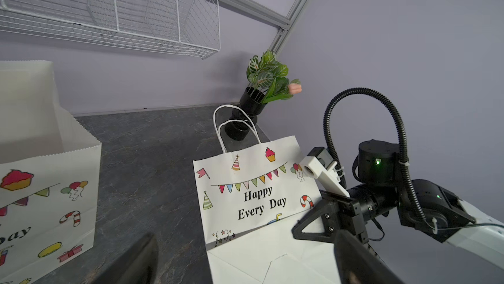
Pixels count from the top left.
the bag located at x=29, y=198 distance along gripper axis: 8.6 centimeters
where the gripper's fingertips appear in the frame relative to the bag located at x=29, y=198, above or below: Below
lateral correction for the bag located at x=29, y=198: Left
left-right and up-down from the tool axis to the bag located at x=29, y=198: Left: 21.5 centimeters, down: 5.8 centimeters
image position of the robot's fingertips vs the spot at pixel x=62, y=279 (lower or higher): Higher
